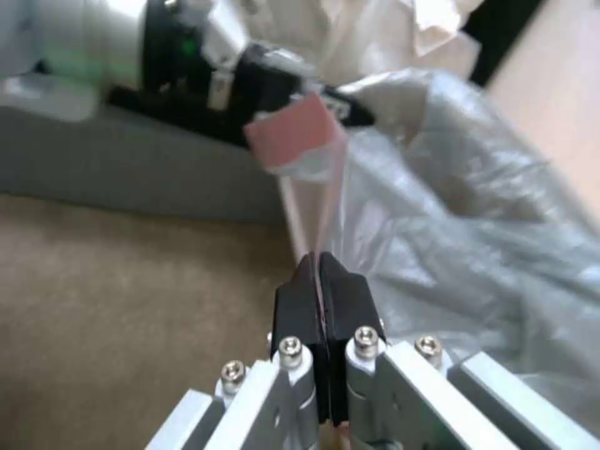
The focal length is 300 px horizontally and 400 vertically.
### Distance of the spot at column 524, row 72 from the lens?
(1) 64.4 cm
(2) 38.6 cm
1

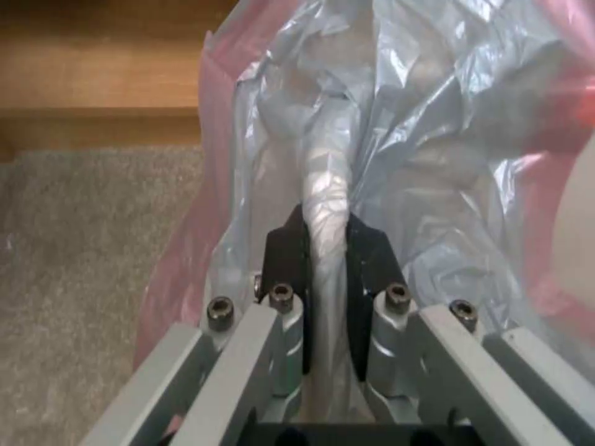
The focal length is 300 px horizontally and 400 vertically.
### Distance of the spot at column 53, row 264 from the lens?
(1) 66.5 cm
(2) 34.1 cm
2

